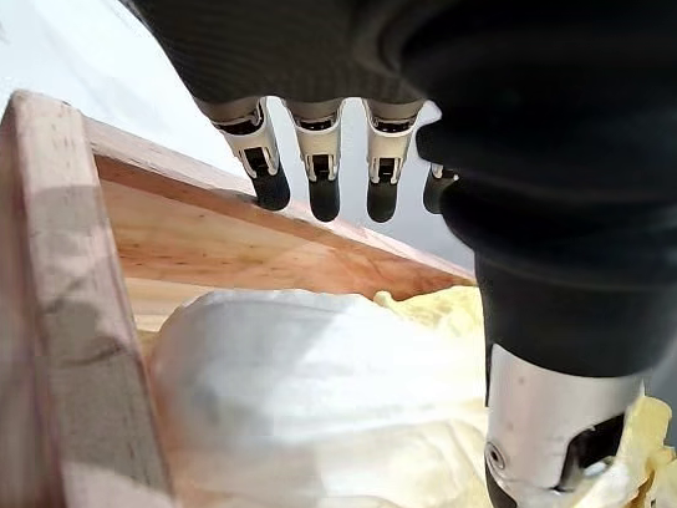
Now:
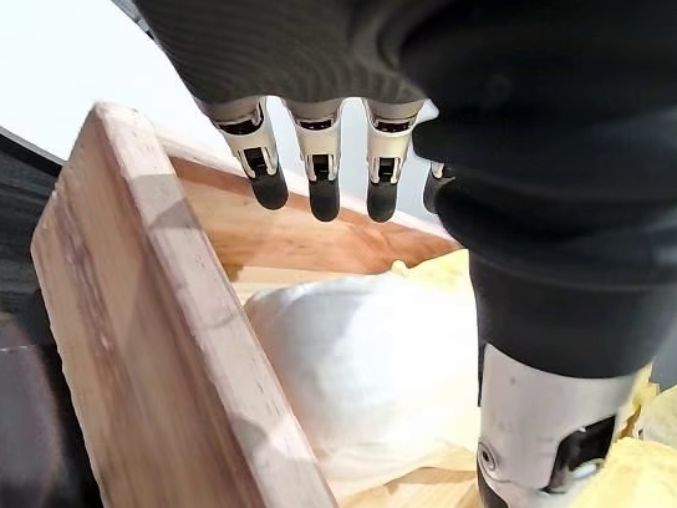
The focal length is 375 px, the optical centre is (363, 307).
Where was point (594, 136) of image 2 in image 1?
on the gripper
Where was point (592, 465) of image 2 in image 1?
on the gripper
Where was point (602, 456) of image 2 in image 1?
on the gripper
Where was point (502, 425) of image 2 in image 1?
on the gripper
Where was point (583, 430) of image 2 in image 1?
on the gripper
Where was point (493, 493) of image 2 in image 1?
on the gripper
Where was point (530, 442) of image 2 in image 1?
on the gripper
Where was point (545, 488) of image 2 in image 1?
on the gripper
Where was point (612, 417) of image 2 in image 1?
on the gripper
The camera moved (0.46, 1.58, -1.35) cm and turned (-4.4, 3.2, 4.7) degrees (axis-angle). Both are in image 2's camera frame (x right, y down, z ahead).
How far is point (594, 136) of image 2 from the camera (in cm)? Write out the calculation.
Same point in image 1: it moves with the camera, so can't triangulate
Depth ≈ 4.5 cm
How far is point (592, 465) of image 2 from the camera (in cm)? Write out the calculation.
Same point in image 1: it moves with the camera, so can't triangulate
Depth ≈ 8.0 cm
